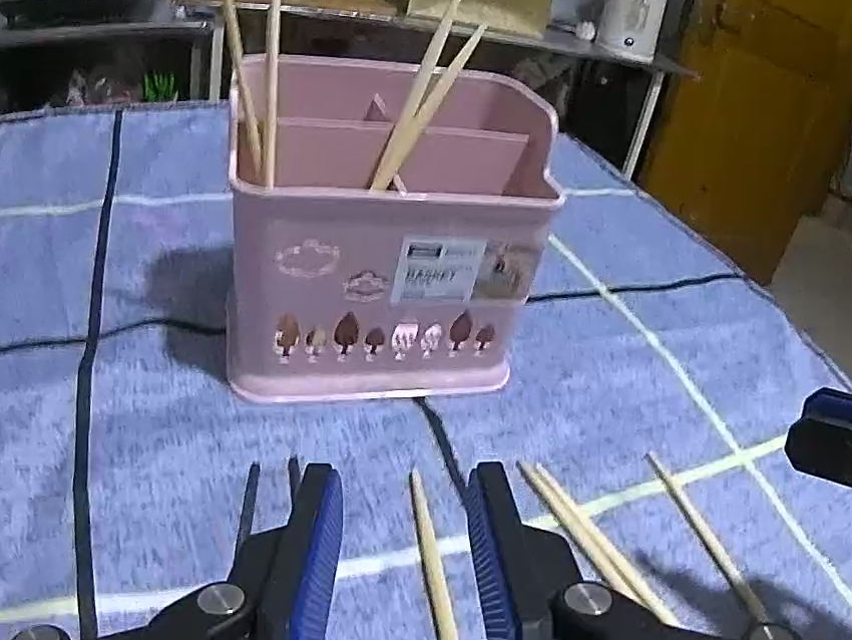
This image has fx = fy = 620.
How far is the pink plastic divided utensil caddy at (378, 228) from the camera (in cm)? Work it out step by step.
Real span ≈ 13.5 cm
Edge pixels: (234, 228), (548, 230)
Apparent span = sqrt((548 - 234)^2 + (230 - 228)^2) = 314 px
Depth = focal length * real span / apparent span = 620 * 13.5 / 314 = 26.7 cm
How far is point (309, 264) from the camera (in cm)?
25.2
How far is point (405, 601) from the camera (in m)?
0.218
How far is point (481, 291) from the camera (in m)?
0.284
